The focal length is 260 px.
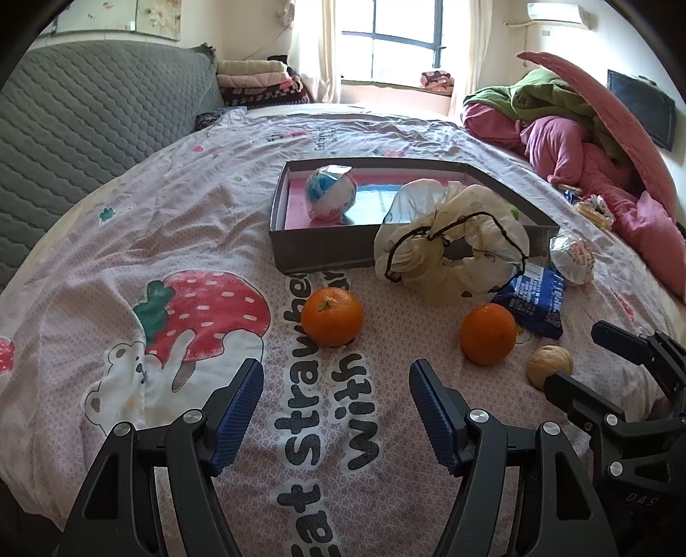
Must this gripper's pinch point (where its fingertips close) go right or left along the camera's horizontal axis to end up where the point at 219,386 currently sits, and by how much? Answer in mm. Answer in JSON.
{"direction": "left", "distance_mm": 65}

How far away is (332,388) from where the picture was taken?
13.9cm

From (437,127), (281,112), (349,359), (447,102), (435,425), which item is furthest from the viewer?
(447,102)

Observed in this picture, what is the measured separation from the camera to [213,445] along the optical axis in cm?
6.2

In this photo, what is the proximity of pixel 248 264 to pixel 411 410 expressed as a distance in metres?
0.164

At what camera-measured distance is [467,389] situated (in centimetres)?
13.4

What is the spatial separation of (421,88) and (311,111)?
2029mm

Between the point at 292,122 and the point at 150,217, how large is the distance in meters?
0.639

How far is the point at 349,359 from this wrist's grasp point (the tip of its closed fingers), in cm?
2.5

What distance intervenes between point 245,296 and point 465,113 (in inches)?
45.88

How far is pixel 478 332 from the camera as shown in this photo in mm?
143

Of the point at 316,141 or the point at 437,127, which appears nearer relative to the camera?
the point at 316,141

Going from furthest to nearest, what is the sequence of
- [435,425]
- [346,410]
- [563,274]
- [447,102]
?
[447,102], [563,274], [346,410], [435,425]

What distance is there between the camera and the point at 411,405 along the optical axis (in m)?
0.130

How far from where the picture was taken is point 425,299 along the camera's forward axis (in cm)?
18.0

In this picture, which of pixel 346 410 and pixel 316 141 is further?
pixel 316 141

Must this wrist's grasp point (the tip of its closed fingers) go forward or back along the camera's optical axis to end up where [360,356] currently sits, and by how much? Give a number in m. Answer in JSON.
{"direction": "forward", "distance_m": 0.025}

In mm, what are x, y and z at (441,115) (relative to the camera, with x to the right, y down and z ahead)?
(1199, -2083, 2397)

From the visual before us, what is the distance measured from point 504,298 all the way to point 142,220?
0.413 meters

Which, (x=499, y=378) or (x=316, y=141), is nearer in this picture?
(x=499, y=378)

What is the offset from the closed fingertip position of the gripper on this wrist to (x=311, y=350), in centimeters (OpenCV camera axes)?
(-1.7, -0.1, 2.7)

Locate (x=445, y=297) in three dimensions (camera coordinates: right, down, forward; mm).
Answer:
(73, 3, 172)

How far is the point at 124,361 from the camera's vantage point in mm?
136

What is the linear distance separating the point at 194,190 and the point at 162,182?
0.441ft

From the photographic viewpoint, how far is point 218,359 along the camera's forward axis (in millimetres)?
140

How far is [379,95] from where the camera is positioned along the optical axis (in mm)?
2255

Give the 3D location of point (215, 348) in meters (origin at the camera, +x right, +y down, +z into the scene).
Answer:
(-0.074, 0.033, 0.145)
